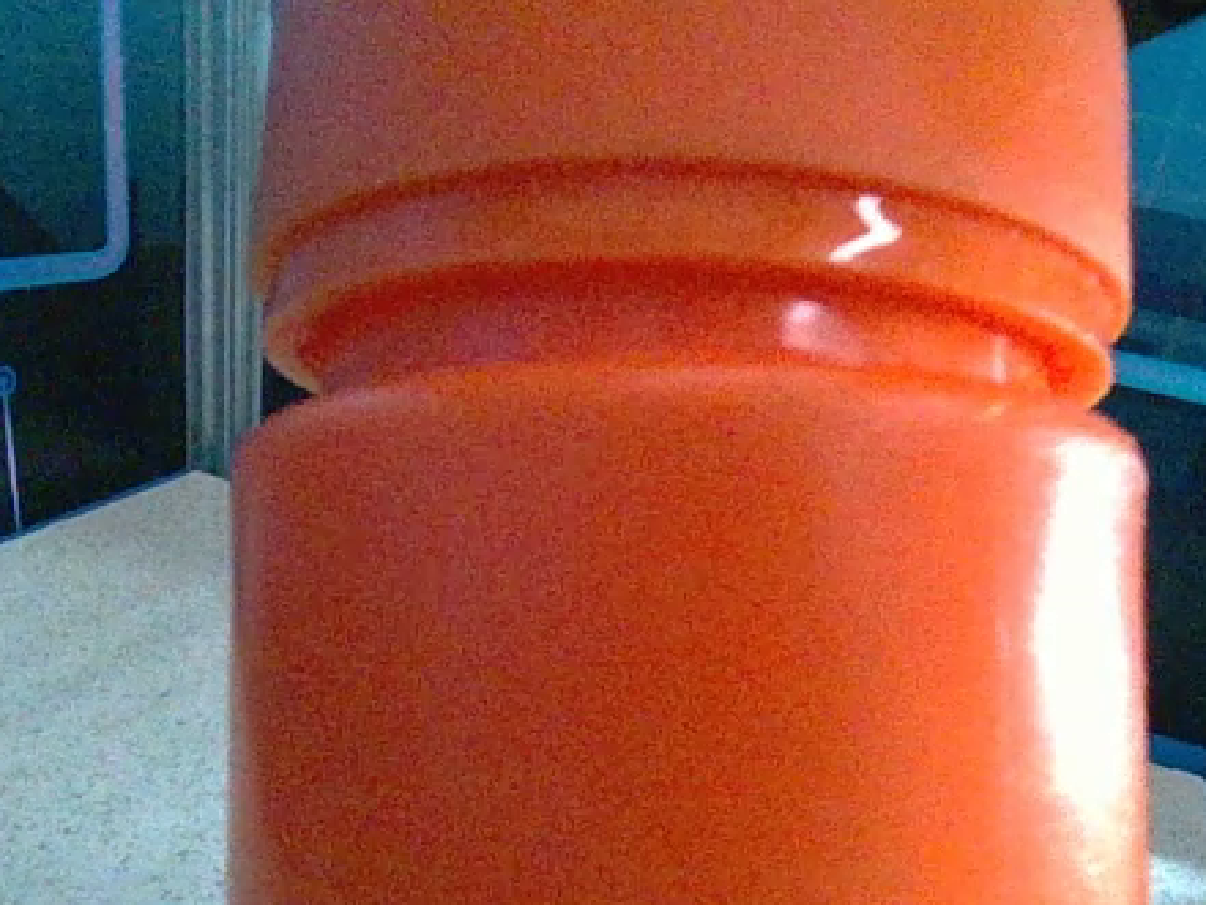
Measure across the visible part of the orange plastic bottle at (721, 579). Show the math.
Real size ≈ 4.7 cm
Edges: (239, 579), (1139, 579)
Apparent size = 1139 − 239 = 900 px
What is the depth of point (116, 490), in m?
0.739
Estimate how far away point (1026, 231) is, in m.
0.053
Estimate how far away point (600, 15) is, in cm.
4.7
